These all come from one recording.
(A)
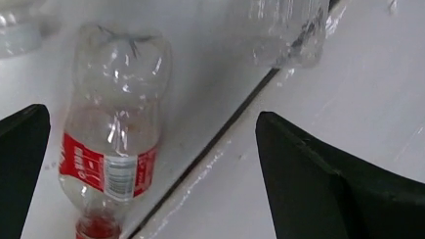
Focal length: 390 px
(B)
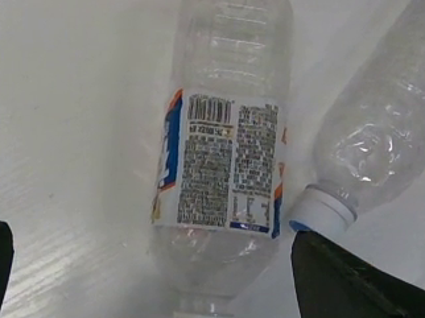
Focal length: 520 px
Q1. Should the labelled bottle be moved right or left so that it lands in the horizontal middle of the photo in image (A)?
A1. right

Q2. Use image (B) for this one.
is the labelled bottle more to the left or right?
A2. right

